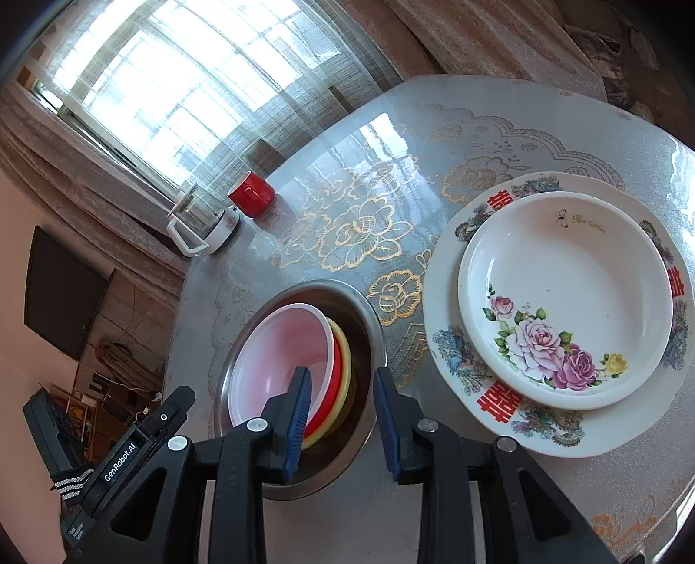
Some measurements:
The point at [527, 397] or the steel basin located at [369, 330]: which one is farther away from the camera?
steel basin located at [369, 330]
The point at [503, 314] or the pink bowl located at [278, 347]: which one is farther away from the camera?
pink bowl located at [278, 347]
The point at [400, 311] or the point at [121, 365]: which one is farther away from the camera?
point at [121, 365]
